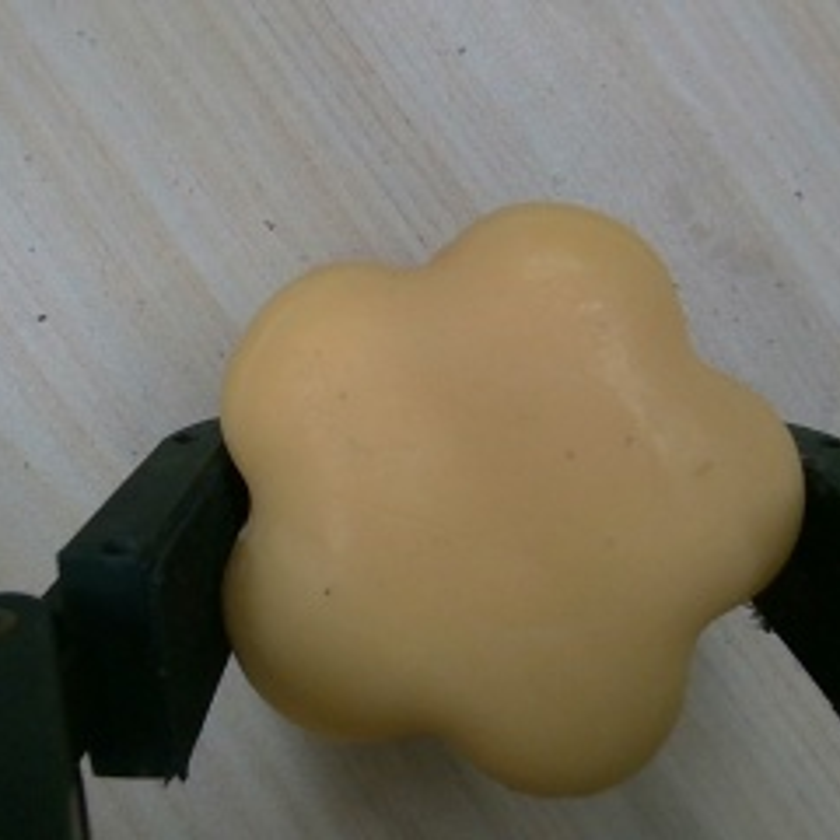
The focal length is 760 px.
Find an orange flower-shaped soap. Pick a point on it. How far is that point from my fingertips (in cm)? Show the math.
Where the fingertips would meet: pixel (489, 463), depth ≈ 11.2 cm
Orange flower-shaped soap: pixel (526, 481), depth ≈ 7.2 cm
Ahead = object depth - fingertip depth = 7.2 - 11.2 = -4.0 cm
Right of the fingertips ≈ 0.0 cm
Down from the fingertips ≈ -0.1 cm
Distance = √(ahead² + right² + down²) = √((-4.0)² + 0.0² + (-0.1)²) = 4.0 cm
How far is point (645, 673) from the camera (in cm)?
7.1
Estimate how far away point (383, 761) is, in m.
0.120
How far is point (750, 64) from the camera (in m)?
0.127
